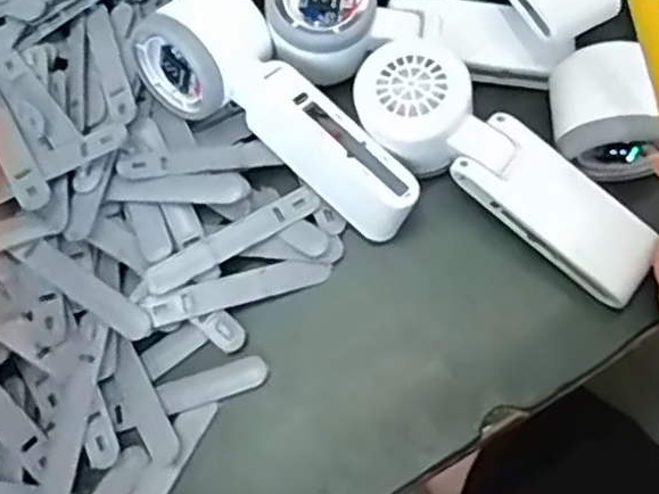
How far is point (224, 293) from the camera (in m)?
0.379
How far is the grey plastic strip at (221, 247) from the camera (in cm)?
38.7
